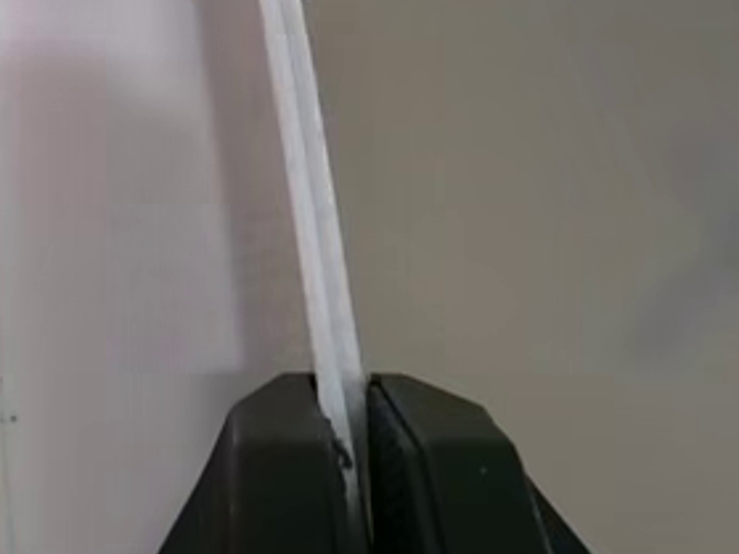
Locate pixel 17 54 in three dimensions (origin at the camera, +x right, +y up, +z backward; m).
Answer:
(-0.042, 0.027, -0.125)

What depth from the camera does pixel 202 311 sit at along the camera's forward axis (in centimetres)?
11.0

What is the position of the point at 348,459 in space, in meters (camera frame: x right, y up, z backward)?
(-0.002, -0.015, -0.086)

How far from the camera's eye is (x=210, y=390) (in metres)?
0.106

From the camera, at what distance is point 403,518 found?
0.240 feet

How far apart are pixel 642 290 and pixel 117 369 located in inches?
2.15

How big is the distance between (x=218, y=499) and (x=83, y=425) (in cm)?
4.2

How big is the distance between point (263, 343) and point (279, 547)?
4.2 cm

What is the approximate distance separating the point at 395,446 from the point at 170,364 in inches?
1.50

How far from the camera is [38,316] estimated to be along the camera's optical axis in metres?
0.112

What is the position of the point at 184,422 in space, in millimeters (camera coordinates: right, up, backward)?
(-19, -15, -106)

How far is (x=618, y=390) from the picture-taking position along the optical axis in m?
0.106

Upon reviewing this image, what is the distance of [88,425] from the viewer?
4.23 inches

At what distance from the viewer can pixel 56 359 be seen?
4.33 inches

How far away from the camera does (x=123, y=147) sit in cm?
11.8

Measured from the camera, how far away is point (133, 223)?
0.115 meters

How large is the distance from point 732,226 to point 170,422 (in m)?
0.061

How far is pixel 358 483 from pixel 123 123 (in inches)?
2.18
